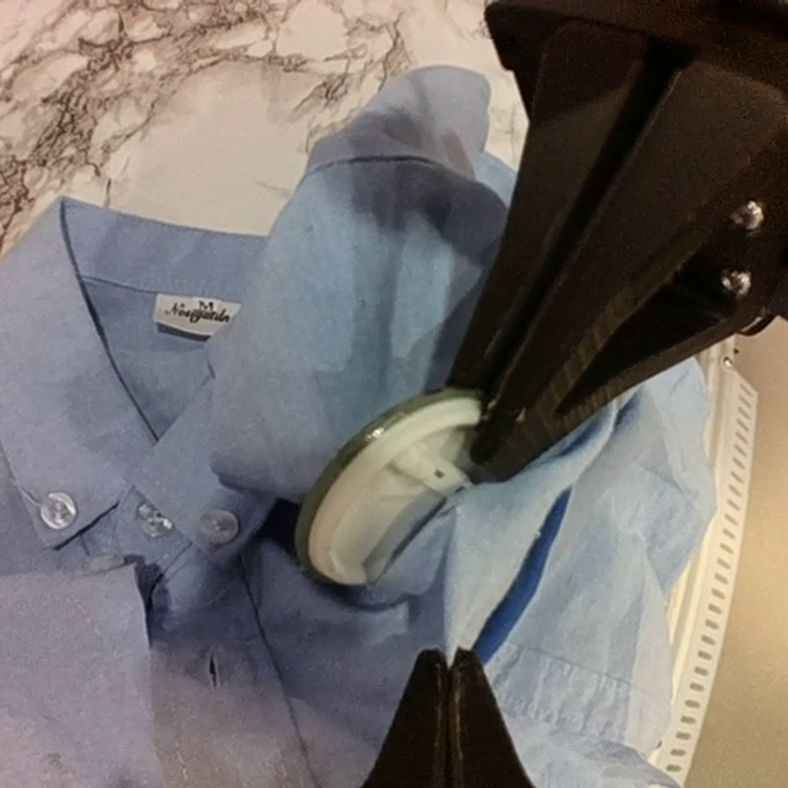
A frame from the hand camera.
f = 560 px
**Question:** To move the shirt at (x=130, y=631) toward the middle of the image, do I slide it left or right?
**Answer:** right

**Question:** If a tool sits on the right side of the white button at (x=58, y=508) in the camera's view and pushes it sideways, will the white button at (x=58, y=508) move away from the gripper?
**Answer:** yes

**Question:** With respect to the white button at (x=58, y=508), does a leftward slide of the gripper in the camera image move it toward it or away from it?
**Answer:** toward it

